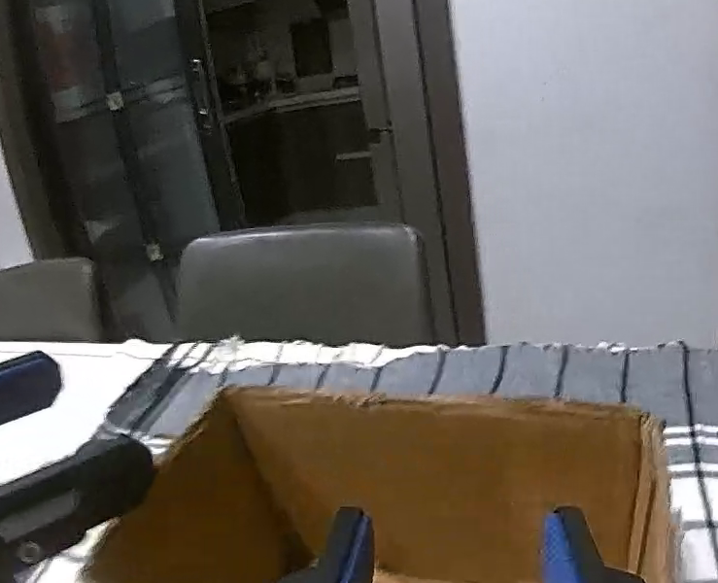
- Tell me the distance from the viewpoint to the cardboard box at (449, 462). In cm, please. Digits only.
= 29
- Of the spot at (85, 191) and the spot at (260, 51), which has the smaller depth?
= spot at (85, 191)
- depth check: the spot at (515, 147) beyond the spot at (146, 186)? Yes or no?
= No
